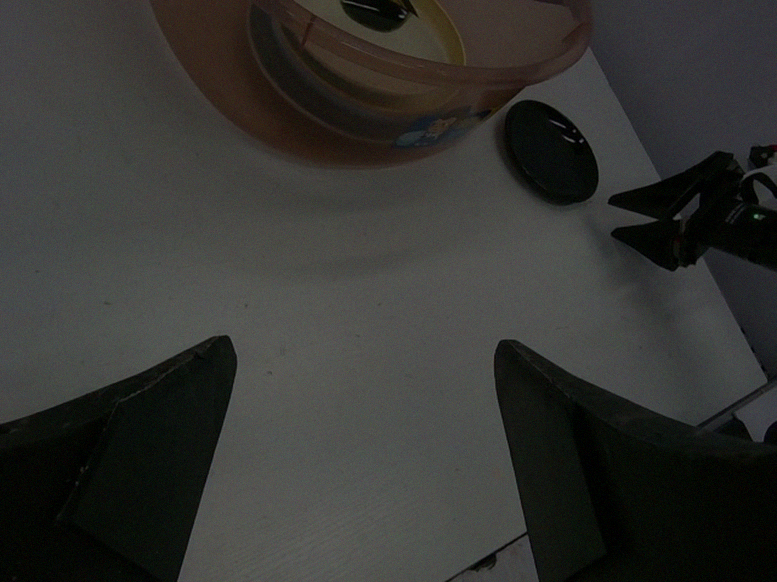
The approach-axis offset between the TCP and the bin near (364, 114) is 11.0 inches.
